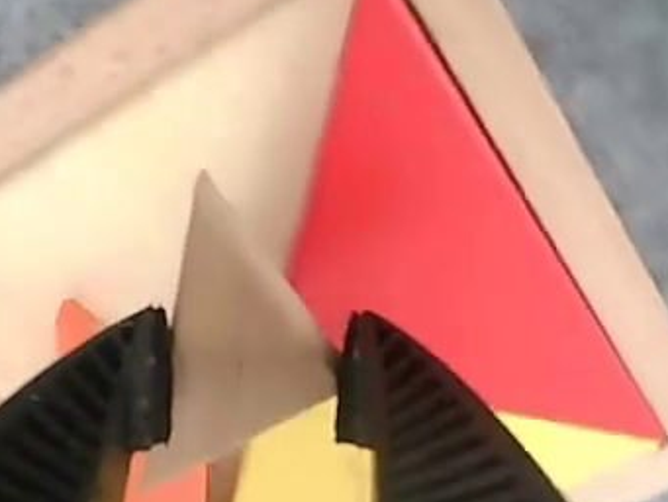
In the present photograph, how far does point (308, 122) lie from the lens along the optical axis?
5.15 inches

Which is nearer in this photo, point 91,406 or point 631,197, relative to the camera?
point 91,406

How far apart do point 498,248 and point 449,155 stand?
18 mm

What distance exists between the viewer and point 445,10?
119 millimetres

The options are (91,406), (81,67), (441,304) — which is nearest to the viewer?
(91,406)

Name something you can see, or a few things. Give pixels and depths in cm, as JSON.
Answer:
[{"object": "pale triangle", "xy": [226, 299], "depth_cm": 12.3}, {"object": "tray", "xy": [116, 61], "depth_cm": 12.0}]

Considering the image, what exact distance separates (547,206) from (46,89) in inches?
3.00

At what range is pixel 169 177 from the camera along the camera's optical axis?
0.443 feet

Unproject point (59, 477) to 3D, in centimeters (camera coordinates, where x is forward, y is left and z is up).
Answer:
(8.8, 2.7, -2.3)

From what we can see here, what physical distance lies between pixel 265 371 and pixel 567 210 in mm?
52

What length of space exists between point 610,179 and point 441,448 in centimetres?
6.3

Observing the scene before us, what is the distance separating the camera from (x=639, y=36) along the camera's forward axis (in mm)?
130

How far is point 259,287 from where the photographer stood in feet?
0.40

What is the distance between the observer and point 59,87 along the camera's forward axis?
121 millimetres

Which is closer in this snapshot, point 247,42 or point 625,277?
point 247,42

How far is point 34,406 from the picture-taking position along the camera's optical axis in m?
0.10

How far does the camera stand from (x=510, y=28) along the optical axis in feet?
0.40

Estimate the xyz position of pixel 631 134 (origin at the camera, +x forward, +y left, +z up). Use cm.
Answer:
(13.8, -4.5, 1.8)
